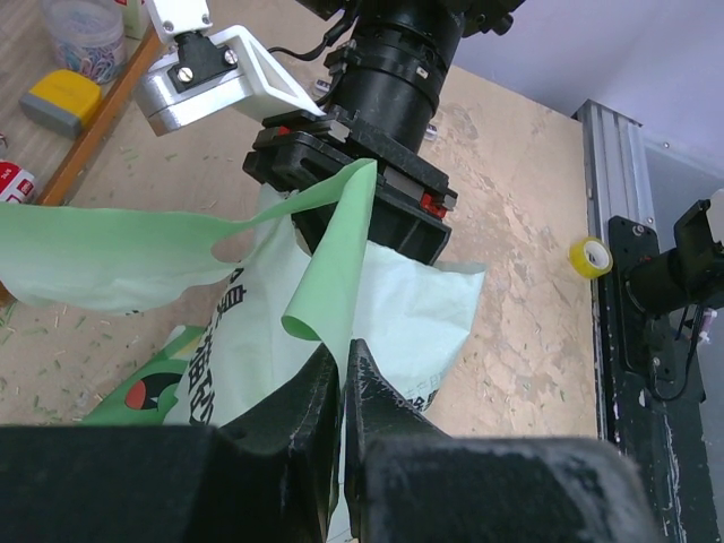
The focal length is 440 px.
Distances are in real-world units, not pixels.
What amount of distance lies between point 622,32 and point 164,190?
1.896 ft

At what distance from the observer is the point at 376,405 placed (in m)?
0.089

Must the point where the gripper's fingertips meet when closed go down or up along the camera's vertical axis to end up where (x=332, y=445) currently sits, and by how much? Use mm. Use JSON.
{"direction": "down", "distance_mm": 20}

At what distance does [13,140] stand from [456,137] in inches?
17.31

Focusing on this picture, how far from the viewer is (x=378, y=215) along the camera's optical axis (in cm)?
23.2

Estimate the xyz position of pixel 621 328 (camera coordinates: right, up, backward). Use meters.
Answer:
(0.283, -0.059, -0.486)

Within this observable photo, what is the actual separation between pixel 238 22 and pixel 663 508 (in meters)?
0.670

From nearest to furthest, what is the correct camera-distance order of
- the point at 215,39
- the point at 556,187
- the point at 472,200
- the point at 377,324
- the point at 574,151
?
1. the point at 215,39
2. the point at 377,324
3. the point at 472,200
4. the point at 556,187
5. the point at 574,151

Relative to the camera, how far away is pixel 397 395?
0.316 ft

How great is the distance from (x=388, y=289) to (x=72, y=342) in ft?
0.822

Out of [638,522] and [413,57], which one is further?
[413,57]

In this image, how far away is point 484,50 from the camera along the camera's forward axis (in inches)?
23.48

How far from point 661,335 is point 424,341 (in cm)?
40.0

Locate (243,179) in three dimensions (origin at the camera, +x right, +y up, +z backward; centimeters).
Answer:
(-11.8, 9.1, -41.7)

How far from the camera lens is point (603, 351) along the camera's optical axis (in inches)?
18.81

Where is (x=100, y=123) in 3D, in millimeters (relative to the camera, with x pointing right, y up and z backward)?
(-226, 128, -368)

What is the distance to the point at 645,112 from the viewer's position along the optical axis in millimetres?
643

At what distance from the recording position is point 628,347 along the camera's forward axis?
1.568 feet

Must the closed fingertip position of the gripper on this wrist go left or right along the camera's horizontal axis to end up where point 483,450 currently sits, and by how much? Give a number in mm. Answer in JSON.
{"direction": "right", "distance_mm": 17}

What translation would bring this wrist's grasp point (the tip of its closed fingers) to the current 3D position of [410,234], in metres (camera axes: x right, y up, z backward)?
(0.031, 0.047, -0.089)

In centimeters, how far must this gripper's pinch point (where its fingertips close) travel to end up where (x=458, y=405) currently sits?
28.3

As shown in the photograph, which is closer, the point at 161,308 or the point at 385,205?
the point at 385,205

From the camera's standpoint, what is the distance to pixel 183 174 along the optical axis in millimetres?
399

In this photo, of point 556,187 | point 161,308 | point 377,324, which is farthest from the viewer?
point 556,187

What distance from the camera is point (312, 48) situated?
0.512m

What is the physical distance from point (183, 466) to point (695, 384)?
605mm

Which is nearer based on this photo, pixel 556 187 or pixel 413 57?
pixel 413 57
